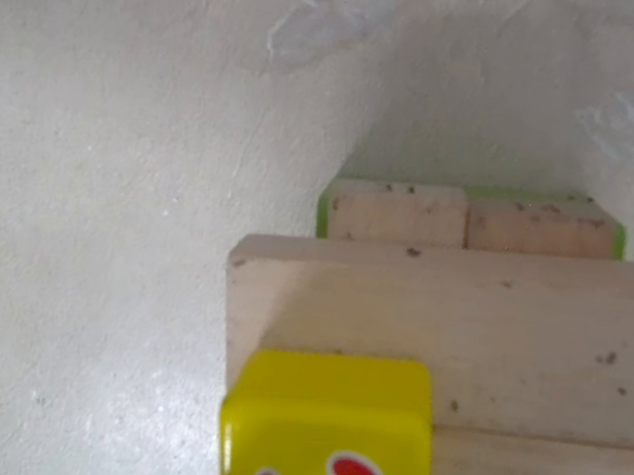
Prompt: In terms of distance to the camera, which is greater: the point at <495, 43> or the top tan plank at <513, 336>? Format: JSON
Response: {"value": "point at <495, 43>"}

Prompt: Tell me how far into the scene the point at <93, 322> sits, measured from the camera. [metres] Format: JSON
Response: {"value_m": 0.181}

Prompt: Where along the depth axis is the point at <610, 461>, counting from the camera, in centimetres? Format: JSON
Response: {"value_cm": 10.6}

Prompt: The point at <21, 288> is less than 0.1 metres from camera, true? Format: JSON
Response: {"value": false}

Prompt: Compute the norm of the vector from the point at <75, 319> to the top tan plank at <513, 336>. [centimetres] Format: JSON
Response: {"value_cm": 12.4}

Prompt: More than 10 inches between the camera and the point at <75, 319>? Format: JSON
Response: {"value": false}

